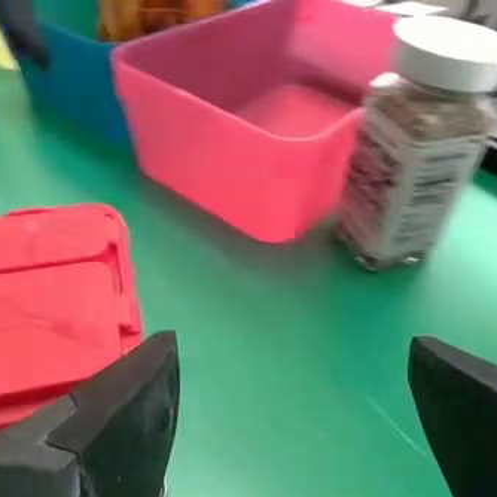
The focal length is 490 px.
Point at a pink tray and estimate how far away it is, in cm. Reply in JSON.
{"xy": [247, 134], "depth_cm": 20.6}
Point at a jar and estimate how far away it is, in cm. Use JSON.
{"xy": [420, 142], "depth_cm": 19.2}
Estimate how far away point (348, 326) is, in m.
0.219
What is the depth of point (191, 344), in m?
0.204
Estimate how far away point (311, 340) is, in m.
0.211
